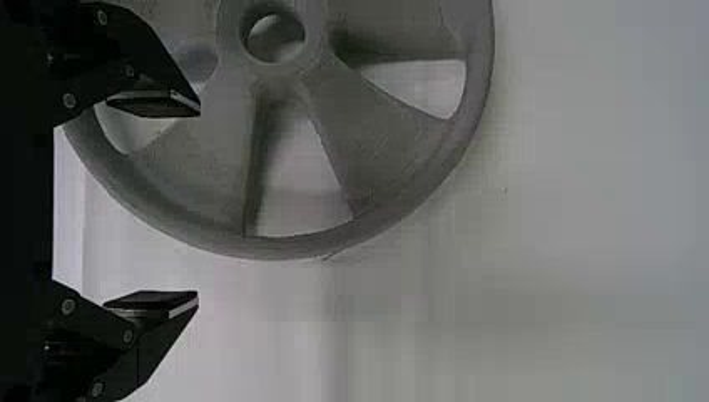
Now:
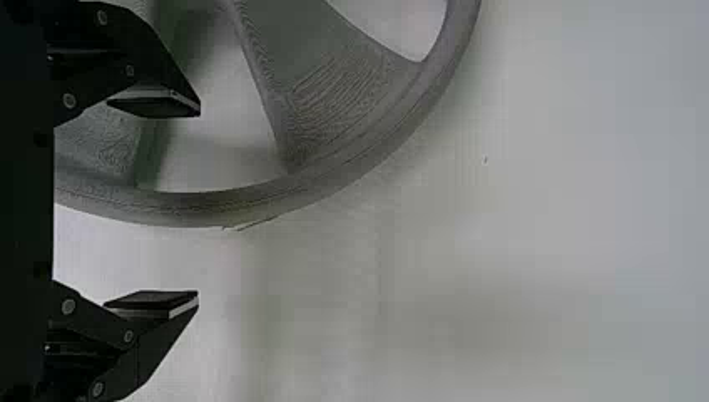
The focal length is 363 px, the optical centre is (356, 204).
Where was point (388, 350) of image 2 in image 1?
[440, 347]
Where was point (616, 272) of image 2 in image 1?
[623, 274]
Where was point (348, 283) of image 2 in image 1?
[406, 297]
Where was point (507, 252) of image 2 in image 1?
[530, 264]
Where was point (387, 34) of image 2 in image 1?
[420, 100]
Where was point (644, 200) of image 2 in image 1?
[644, 213]
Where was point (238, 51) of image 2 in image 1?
[308, 127]
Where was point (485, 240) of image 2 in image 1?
[511, 256]
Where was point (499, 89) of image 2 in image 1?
[514, 134]
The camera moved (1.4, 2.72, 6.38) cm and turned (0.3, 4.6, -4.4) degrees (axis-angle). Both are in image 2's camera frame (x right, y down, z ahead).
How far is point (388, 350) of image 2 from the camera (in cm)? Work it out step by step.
Match in image 1: (440, 347)
Lens distortion: small
Without the rotation = (440, 347) rotated by (-0.3, -4.6, 4.4) degrees = (399, 352)
Disparity in x = 399 - 388 = 11 px
Pixels from centre = 399 - 356 = 43 px
Depth = (focal length * move right - pixels from centre * move ahead) / disparity = (363 * 1.4 - 43 * 6.38) / 11 = (508.2 - 274.34) / 11 = 233.86 / 11 = 21.3 cm
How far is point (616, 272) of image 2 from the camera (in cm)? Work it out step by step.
Match in image 1: (623, 274)
Lens distortion: small
Without the rotation = (623, 274) rotated by (-0.3, -4.6, 4.4) degrees = (575, 290)
Disparity in x = 575 - 616 = -41 px
Pixels from centre = 575 - 356 = 219 px
Depth = (focal length * move right - pixels from centre * move ahead) / disparity = (363 * 1.4 - 219 * 6.38) / (-41) = (508.2 - 1397.22) / (-41) = -889.02 / (-41) = 21.7 cm
